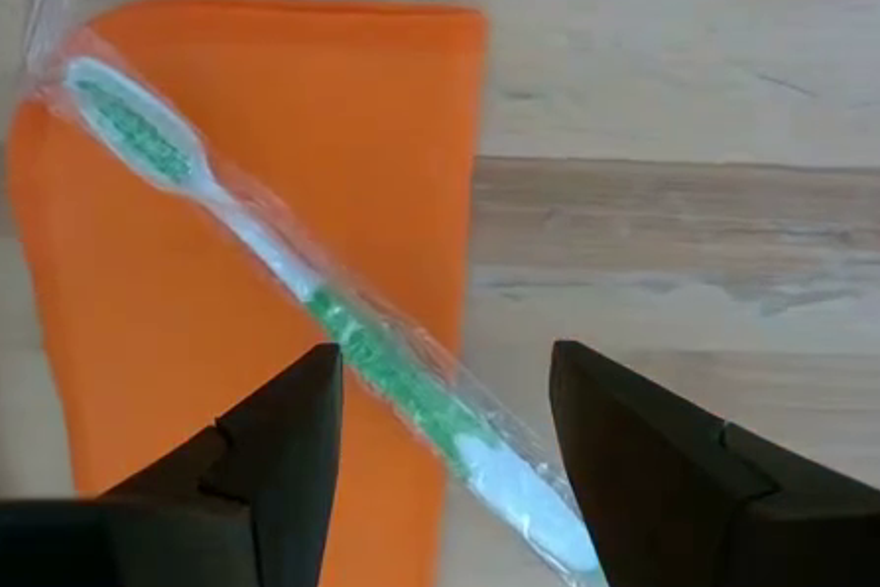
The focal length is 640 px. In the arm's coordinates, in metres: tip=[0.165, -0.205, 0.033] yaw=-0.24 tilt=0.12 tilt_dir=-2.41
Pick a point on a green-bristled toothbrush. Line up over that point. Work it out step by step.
Green-bristled toothbrush: pixel (130, 119)
Spot straight below the gripper: (440, 268)
Error right in the image ≈ -0.063 m
Error up in the image ≈ 0.034 m
Image right, in the arm's axes = (cos(yaw), sin(yaw)) = (cos(-0.24), sin(-0.24)) = (0.971, -0.238)
Image up, in the arm's axes = (-sin(yaw), cos(yaw)) = (0.238, 0.971)
Move = error right × image right + error up × image up = -0.063 × (0.971, -0.238) + 0.034 × (0.238, 0.971) = (-0.053, 0.048) m
Target = tip + move = (0.165, -0.205) + (-0.053, 0.048) = (0.112, -0.157) m
Length of the move = √((-0.053)² + 0.048²) = 0.072 m
Lined up to begin with (within 0.02 m)? 0.072 ≥ 0.02, so no
